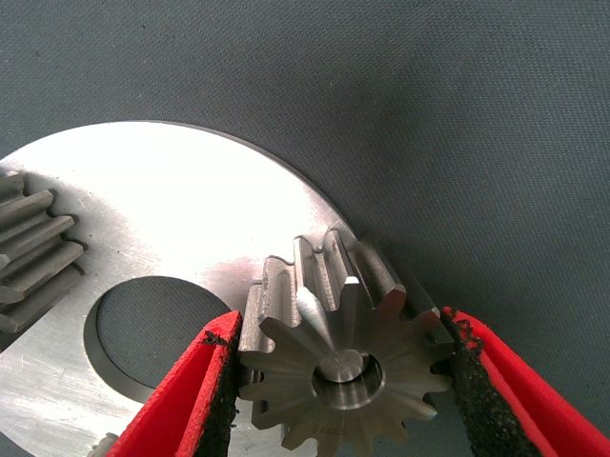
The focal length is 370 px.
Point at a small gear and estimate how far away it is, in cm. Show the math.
Location: (335, 356)
Edges: (259, 285), (403, 422)
Size in pixels = √((403 - 259)² + (422 - 285)²) = 199 px
True size ≈ 4.6 cm
Depth = focal length × true size / size in pixels = 370 × 4.6 / 199 = 8.6 cm
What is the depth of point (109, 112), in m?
0.09
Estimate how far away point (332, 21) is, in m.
0.09
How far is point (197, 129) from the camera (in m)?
0.09
